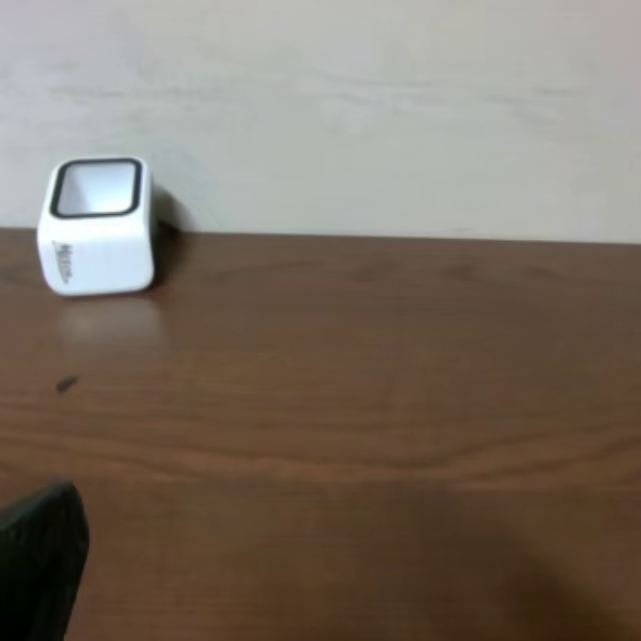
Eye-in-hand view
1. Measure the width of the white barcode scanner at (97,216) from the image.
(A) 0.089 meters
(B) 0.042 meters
A
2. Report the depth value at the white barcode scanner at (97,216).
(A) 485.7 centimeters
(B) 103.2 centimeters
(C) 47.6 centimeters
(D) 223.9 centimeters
C
